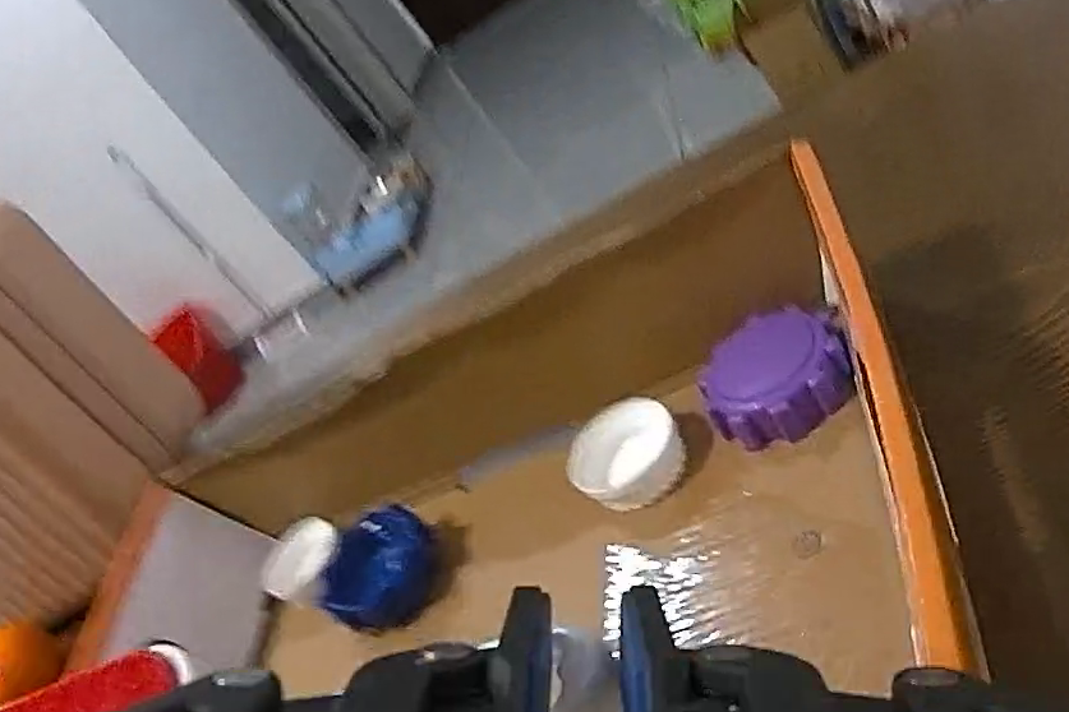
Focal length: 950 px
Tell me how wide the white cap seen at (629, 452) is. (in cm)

I'd put it at 4.3 centimetres.

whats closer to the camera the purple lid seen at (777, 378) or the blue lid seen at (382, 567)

Looks like the purple lid.

